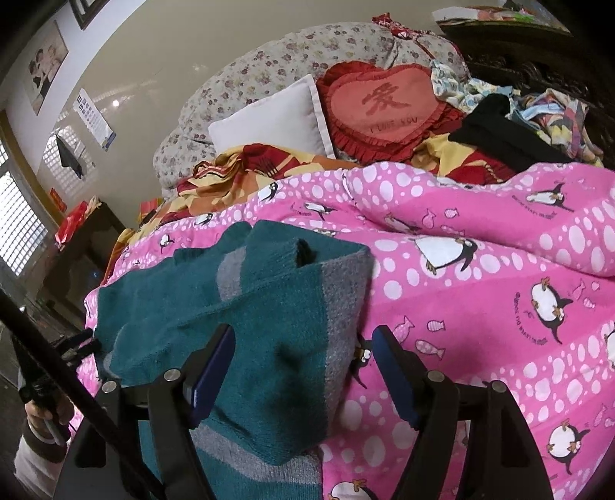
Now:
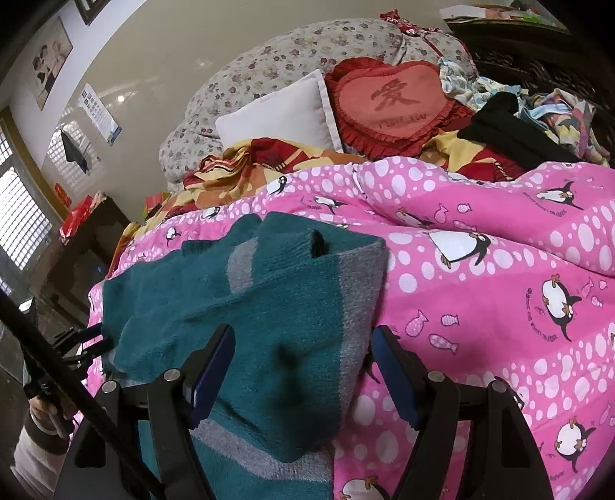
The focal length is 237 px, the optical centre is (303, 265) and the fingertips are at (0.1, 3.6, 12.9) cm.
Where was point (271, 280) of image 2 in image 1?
[257, 289]
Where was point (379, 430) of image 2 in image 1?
[366, 435]
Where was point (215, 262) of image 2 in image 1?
[206, 270]
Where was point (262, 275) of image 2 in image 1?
[250, 283]
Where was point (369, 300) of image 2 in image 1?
[354, 307]
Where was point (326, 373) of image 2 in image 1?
[312, 379]
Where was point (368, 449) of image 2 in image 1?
[355, 453]
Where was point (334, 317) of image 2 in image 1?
[318, 325]
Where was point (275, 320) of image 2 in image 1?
[262, 328]
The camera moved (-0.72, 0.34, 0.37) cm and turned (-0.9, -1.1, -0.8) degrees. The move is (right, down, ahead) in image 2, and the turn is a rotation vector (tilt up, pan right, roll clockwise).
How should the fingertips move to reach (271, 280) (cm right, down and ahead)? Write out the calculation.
Same point in image 1: (257, 289)
Lens distortion: small
With the camera's turn undone = (257, 289) rotated by (0.9, 1.1, 0.8) degrees = (261, 285)
Shift in x = 261 - 271 = -10 px
Pixels from centre = 261 - 303 = -42 px
Depth = (focal length * move right - pixels from centre * move ahead) / shift = (237 * (-0.72) - (-42) * 0.37) / (-10) = (-170.64 - (-15.54)) / (-10) = -155.1 / (-10) = 15.5 cm
Right of the camera = (x - centre x) * depth / focal length = (271 - 303) * 15.5 / 237 = -2.1 cm
Down from the camera = (y - centre y) * depth / focal length = (280 - 265) * 15.5 / 237 = 1.0 cm
From the fingertips = (right, down, depth) - fingertips = (-2.1, 1.0, 15.5) - (0.1, 3.6, 12.9) = (-2.2, -2.6, 2.6) cm
Between the fingers? no
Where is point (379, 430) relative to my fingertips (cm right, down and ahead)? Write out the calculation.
Same point in image 1: (366, 435)
Lens distortion: too large to triangulate
Estimated depth: about 12.8 cm
Right of the camera: about 5.3 cm
Down from the camera: about 11.4 cm
From the fingertips = (right, down, depth) - fingertips = (5.3, 11.4, 12.8) - (0.1, 3.6, 12.9) = (5.2, 7.8, -0.1) cm
Between the fingers? no
